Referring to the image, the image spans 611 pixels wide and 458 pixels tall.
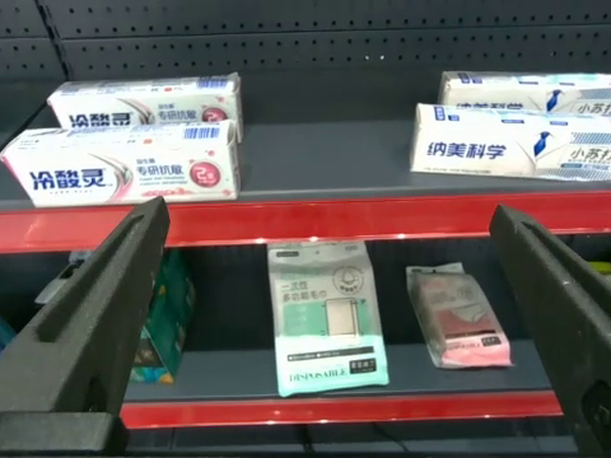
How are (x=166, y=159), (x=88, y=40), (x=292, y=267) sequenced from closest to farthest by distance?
(x=166, y=159) < (x=88, y=40) < (x=292, y=267)

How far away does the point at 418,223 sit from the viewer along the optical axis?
39.4 cm

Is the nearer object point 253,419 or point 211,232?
point 211,232

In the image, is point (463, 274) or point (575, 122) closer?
point (575, 122)

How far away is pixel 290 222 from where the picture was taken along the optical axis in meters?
0.390

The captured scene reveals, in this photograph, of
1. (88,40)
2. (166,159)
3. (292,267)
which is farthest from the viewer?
(292,267)

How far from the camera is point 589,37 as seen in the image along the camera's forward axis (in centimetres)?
60.1

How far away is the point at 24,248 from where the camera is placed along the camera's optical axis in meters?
0.392

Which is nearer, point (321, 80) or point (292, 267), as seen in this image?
point (321, 80)

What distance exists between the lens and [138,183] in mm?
371

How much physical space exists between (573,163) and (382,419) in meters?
0.464

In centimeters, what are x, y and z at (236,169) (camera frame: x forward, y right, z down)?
(37.7, -6.3, -5.3)

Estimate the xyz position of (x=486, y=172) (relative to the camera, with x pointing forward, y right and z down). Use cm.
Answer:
(40.2, 17.3, -5.4)

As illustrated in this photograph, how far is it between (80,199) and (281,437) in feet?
2.478

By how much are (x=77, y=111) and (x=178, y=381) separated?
43.2 cm

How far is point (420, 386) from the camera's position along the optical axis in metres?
0.659

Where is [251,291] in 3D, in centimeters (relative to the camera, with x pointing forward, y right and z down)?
(79.5, -10.4, 12.0)

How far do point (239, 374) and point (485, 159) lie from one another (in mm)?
491

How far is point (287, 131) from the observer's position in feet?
1.561

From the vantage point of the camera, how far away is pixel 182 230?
389mm

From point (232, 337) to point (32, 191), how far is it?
0.433 metres

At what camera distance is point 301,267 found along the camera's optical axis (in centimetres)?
69.9

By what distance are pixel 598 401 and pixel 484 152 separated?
1.132 ft
